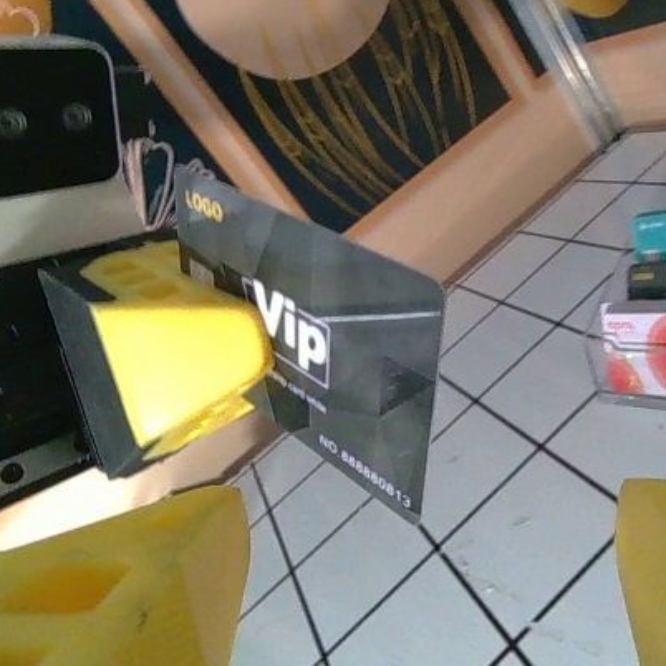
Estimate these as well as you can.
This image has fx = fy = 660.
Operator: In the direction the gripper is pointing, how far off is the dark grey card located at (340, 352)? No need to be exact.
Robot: 4 cm.
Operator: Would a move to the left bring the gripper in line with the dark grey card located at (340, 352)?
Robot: Yes.
